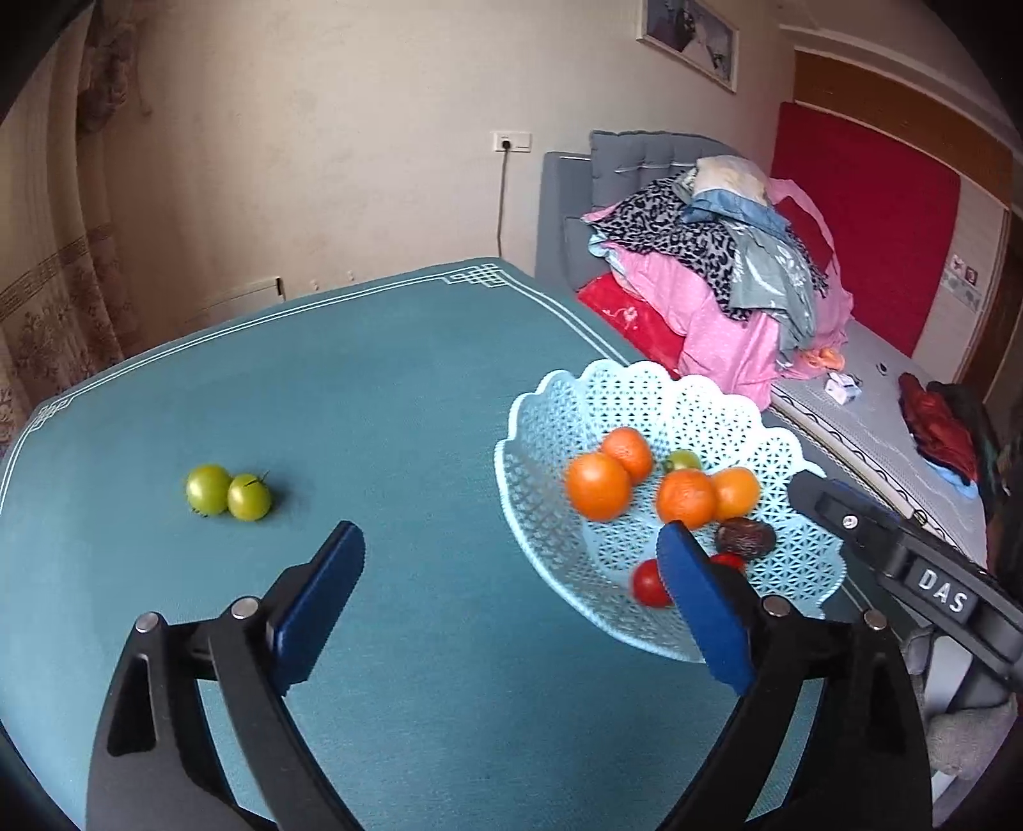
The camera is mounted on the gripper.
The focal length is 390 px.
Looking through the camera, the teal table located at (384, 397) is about 12.3 inches away.
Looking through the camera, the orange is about 8.5 inches away.
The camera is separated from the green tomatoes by 7.8 inches.
